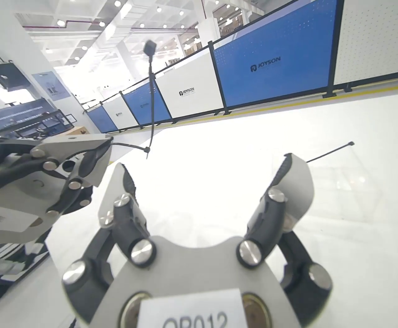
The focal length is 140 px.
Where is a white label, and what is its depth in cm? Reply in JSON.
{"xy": [189, 307], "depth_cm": 4.2}
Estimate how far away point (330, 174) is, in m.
0.214
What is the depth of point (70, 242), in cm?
27.1
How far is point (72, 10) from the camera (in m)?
3.169
